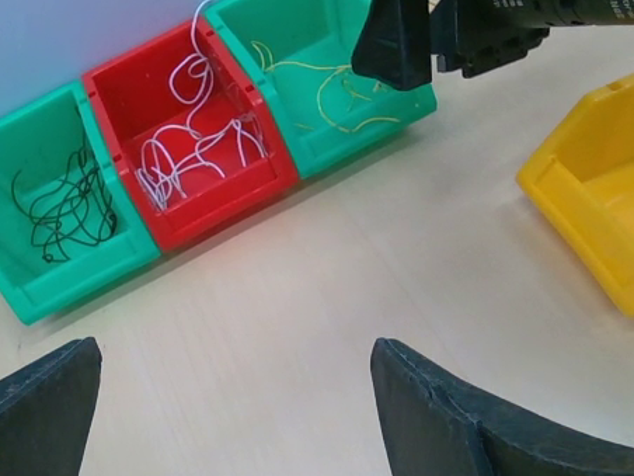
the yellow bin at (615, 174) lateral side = right
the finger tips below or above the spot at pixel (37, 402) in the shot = above
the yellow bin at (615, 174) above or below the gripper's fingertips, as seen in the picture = above
